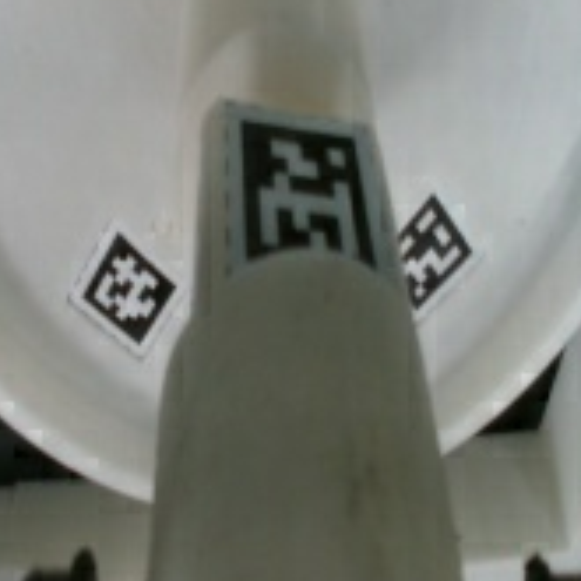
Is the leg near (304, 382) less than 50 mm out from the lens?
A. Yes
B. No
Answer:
B
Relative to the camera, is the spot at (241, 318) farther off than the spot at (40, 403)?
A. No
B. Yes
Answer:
A
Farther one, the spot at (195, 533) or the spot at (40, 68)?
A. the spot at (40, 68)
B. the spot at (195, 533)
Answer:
A
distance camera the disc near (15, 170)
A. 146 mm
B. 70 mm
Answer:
A
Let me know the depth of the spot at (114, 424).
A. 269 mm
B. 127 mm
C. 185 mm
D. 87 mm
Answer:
C
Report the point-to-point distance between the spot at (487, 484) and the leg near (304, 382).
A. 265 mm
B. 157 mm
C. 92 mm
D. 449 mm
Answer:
B
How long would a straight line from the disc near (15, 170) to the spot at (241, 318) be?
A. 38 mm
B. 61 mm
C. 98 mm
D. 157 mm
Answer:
C
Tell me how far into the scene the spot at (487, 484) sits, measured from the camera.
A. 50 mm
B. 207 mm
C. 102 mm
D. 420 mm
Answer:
B
